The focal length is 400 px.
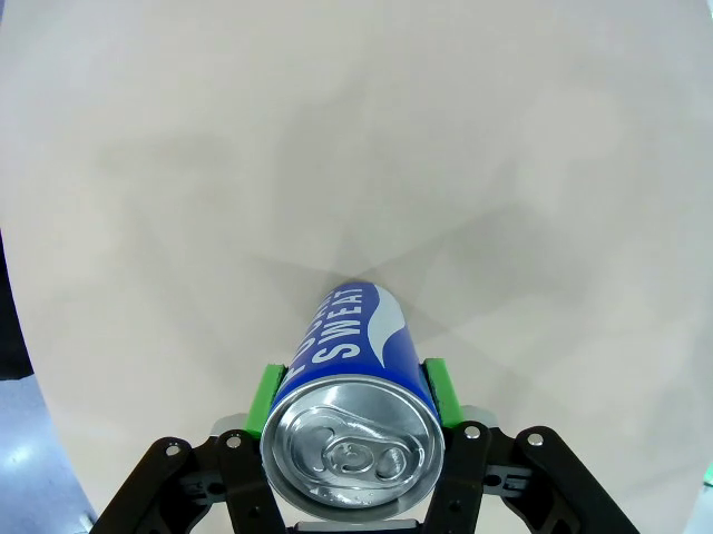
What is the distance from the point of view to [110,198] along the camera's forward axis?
8.69 inches

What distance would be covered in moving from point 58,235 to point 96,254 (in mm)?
38

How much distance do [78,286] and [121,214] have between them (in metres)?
0.064

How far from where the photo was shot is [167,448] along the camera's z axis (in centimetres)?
9.6

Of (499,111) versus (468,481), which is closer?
(468,481)

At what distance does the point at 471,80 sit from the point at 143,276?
22.9 cm

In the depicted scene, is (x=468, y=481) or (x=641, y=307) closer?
(x=468, y=481)

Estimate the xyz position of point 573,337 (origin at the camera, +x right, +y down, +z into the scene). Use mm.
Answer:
(139, 40, 230)

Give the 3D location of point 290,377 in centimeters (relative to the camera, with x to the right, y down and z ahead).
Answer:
(-1.9, 3.0, 11.5)

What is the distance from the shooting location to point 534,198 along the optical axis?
0.708ft

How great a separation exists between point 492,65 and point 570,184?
0.084 metres

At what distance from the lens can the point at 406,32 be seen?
0.659 ft

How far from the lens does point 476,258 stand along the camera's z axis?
22.3 cm

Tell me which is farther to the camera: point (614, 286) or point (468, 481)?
point (614, 286)

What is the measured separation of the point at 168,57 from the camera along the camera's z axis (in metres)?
0.205

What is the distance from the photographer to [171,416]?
0.806 ft

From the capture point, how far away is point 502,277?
0.736 feet

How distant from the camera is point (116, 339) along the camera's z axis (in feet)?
0.777

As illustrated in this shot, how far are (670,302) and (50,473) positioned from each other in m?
2.112

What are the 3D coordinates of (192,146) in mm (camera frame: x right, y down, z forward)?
(-95, -75, 215)

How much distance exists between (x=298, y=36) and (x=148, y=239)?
15.0 cm
